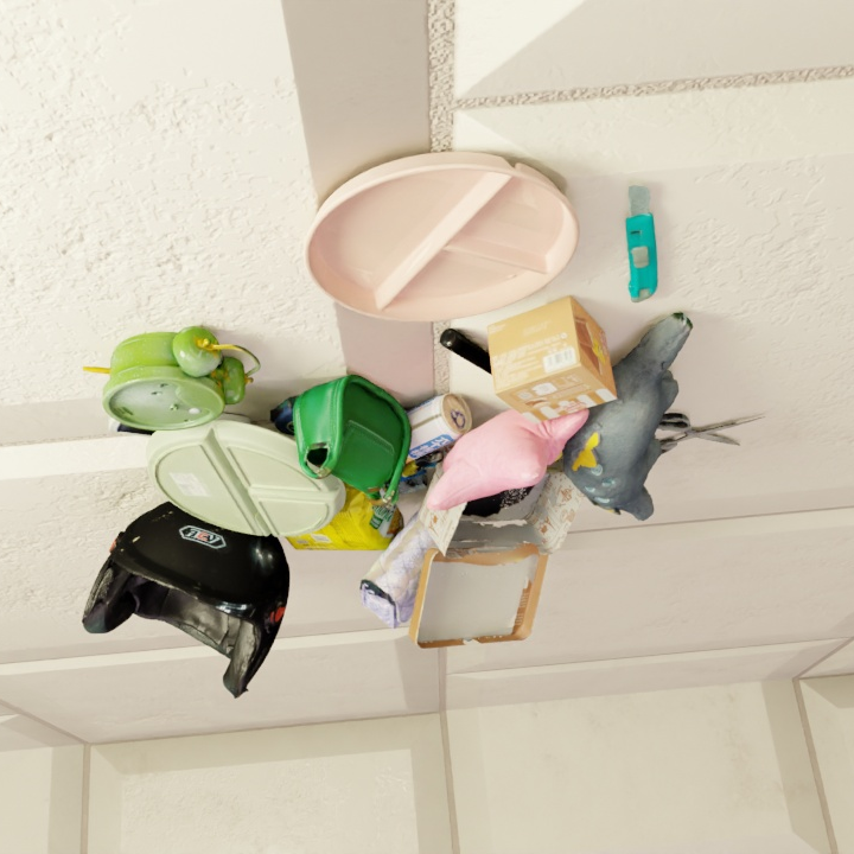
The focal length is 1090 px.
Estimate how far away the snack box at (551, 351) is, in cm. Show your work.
Endpoints: (491, 376), (606, 341)
Real size ≈ 11.8 cm
Size in the image = √((606 - 491)² + (376 - 341)²) = 120 px
Distance = focal length × real size / size in the image = 1090 × 11.8 / 120 = 107.2 cm
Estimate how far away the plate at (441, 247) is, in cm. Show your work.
Endpoints: (305, 249), (577, 226)
Real size ≈ 22.8 cm
Size in the image = √((577 - 305)² + (249 - 226)²) = 273 px
Distance = focal length × real size / size in the image = 1090 × 22.8 / 273 = 91.0 cm
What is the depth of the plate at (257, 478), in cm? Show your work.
Endpoints: (146, 452), (344, 501)
Real size ≈ 22.8 cm
Size in the image = √((344 - 146)² + (501 - 452)²) = 204 px
Distance = focal length × real size / size in the image = 1090 × 22.8 / 204 = 121.8 cm
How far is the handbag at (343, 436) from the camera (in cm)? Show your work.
Endpoints: (357, 375), (357, 489)
Real size ≈ 12.2 cm
Size in the image = 489 - 375 = 114 px
Distance = focal length × real size / size in the image = 1090 × 12.2 / 114 = 116.6 cm
